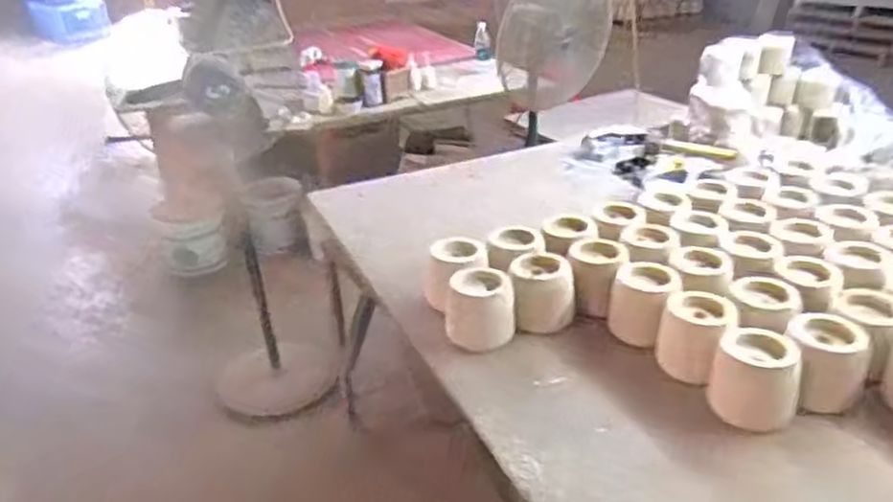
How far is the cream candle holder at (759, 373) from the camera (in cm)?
122.3
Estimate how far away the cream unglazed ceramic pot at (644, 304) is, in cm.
142.1
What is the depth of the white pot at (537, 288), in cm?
149.2
